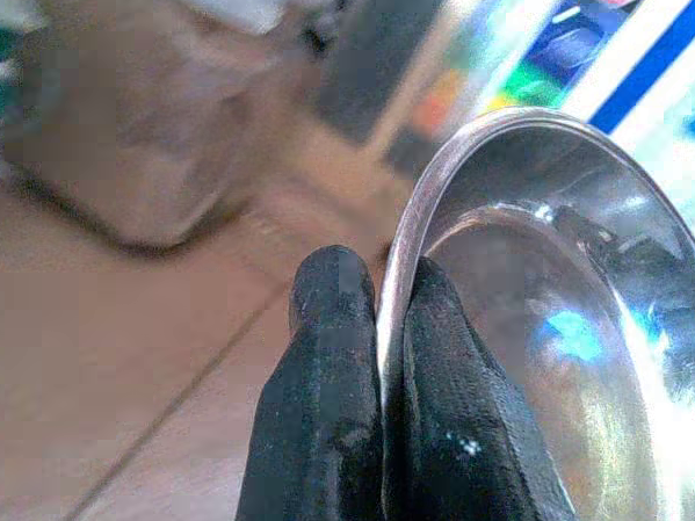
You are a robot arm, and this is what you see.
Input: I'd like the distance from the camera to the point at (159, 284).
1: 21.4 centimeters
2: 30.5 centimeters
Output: 1
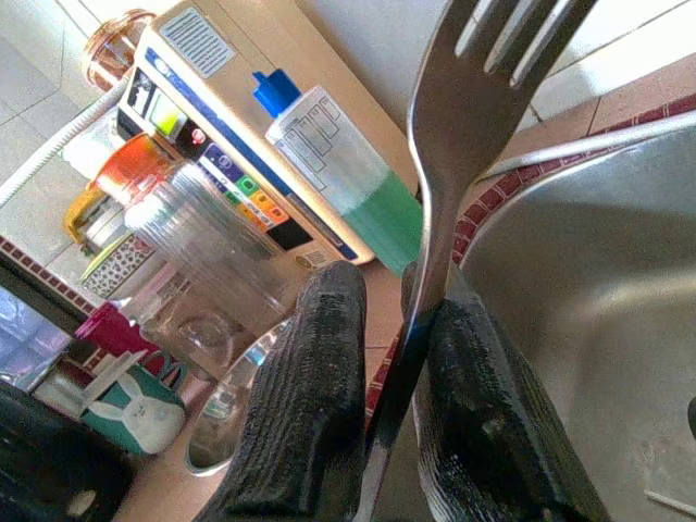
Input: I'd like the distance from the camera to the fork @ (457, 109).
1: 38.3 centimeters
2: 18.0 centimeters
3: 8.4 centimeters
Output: 3
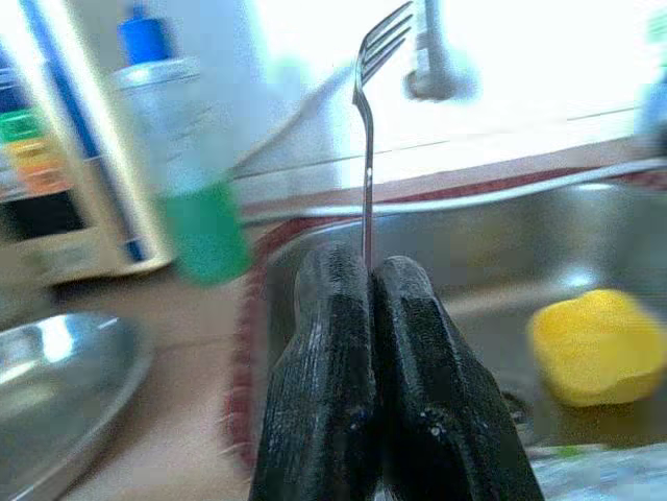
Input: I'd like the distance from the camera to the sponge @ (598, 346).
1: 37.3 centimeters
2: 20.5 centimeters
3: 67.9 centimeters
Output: 1
